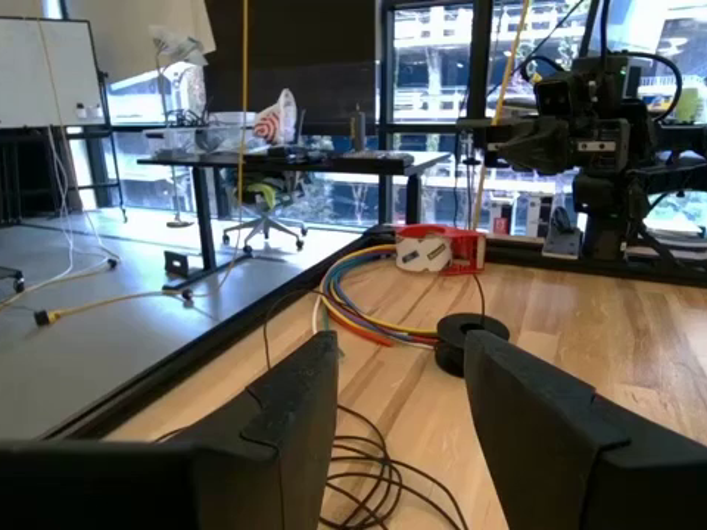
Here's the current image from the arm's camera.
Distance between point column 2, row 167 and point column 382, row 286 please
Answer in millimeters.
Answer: My estimate is 4547 mm.
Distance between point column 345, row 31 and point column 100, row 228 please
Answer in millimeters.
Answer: My estimate is 2651 mm.
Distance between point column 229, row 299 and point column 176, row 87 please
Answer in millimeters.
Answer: My estimate is 2105 mm.
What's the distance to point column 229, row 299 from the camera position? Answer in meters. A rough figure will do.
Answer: Looks like 2.73 m.
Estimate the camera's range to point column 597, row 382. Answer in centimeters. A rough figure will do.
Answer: That's 43 cm.
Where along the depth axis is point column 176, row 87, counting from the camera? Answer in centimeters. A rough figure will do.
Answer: Close to 384 cm.
